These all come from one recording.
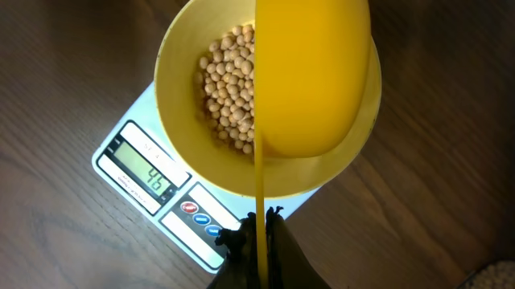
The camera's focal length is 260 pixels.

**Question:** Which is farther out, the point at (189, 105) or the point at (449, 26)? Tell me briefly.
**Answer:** Probably the point at (449, 26).

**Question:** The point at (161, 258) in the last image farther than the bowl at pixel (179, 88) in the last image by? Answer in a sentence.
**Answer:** The point at (161, 258) in the last image sits 9.4 cm further back.

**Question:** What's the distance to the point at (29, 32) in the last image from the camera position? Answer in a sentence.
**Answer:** It's roughly 21.8 cm from the lens.

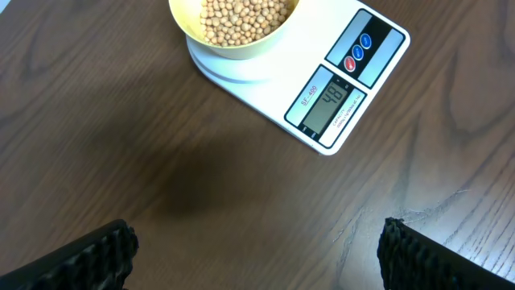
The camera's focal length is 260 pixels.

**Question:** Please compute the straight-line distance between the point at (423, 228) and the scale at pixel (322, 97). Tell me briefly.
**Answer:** Straight line: 15.4 cm.

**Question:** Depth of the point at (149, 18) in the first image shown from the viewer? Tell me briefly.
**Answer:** About 21.2 cm from the camera.

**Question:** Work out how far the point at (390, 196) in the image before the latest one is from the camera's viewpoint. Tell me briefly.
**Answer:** 22.8 cm, roughly.

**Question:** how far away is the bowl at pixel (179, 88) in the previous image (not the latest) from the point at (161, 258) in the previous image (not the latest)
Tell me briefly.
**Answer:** Best guess: 17.6 cm.

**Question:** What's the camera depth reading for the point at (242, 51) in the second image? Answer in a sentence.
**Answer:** That's 22.4 cm.

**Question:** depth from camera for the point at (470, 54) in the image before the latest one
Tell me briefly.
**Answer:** 20.6 cm or so.

